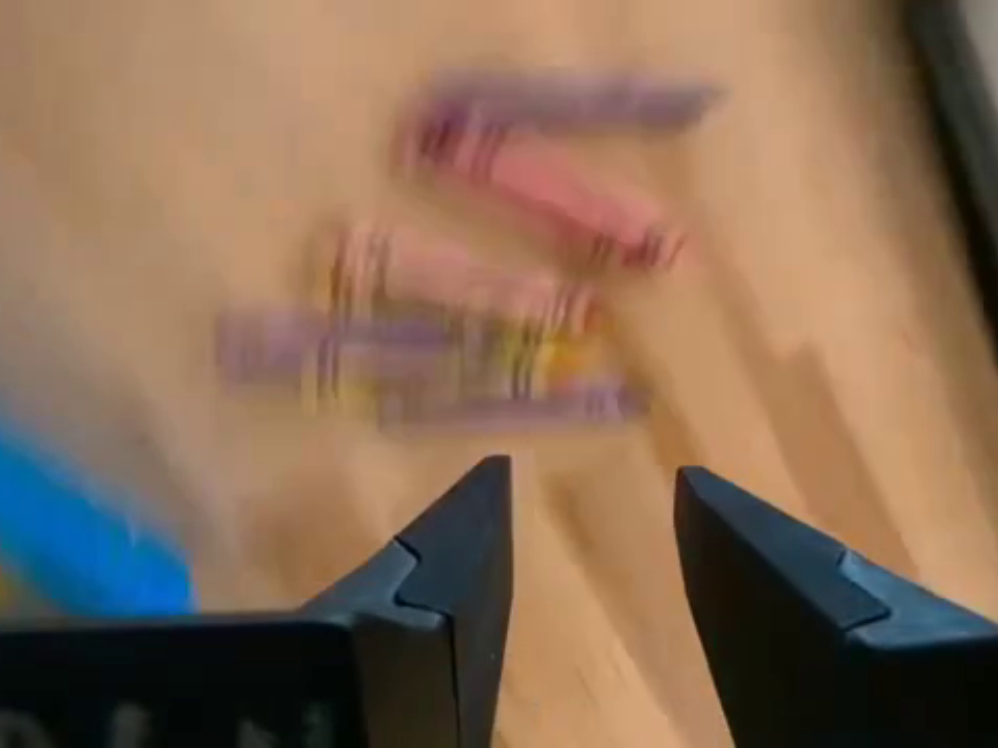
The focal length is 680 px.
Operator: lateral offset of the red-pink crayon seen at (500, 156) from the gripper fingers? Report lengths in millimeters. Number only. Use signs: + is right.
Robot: -25
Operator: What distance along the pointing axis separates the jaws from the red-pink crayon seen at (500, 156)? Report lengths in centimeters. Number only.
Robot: 12.1
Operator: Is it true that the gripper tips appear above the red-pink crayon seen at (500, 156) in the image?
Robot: no
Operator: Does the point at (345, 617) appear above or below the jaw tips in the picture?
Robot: below
